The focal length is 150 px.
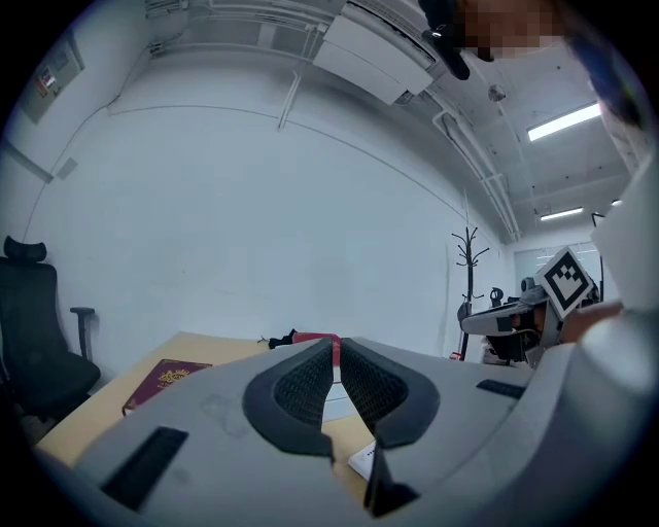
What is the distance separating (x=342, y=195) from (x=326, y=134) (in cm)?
50.9

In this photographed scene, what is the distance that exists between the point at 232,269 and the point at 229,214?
0.876 feet

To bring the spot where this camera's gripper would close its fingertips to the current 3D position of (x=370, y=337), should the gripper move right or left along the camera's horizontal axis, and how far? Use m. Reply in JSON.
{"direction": "right", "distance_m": 0.233}

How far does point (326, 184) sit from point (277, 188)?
30.2cm

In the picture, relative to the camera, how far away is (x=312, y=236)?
83.0 cm

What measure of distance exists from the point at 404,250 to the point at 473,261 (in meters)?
0.912

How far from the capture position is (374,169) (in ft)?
3.547

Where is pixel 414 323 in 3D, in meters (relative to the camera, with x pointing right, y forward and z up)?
(0.658, 1.125, -0.484)

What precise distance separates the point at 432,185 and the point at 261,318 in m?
2.009

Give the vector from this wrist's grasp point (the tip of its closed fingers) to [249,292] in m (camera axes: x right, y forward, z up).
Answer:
(-0.398, 0.567, -0.084)

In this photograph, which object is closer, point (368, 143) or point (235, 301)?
point (235, 301)

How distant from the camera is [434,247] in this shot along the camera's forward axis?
1319 mm

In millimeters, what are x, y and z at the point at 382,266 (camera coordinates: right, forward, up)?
(335, 1018, -16)

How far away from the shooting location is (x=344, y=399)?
0.898ft

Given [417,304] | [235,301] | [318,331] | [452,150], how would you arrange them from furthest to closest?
[452,150]
[417,304]
[318,331]
[235,301]

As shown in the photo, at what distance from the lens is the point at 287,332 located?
732mm

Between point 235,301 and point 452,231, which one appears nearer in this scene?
point 235,301

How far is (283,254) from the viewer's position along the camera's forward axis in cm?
75.9

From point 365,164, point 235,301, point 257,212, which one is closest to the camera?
point 235,301

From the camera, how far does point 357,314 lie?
0.909 metres

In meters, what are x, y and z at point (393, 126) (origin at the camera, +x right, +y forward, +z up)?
(0.672, 1.314, 1.516)

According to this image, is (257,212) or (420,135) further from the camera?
(420,135)

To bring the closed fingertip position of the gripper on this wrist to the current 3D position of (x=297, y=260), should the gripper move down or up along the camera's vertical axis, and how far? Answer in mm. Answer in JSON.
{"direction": "up", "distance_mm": 68}

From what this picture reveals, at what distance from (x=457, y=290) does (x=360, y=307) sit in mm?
1393

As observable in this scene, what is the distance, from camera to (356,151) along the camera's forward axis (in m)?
1.026

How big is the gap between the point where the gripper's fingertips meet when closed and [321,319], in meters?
0.750

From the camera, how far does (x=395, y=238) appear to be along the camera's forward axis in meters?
1.098
